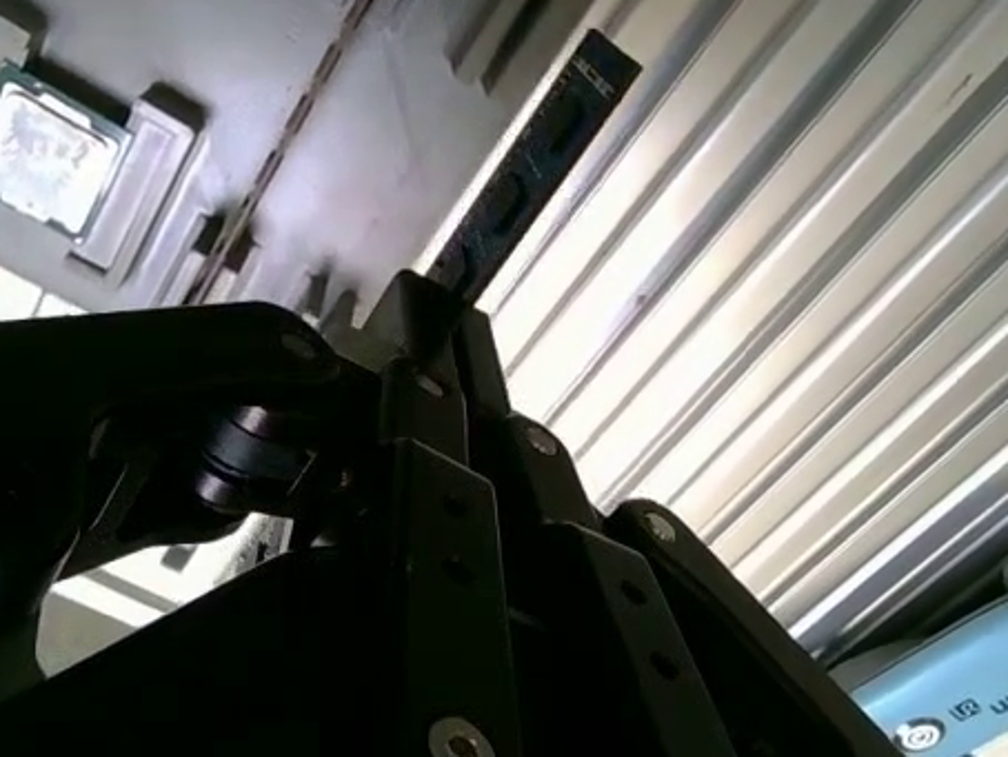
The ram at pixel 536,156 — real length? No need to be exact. Maybe 5 cm.
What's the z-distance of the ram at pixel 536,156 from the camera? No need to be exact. It's roughly 14 cm from the lens.
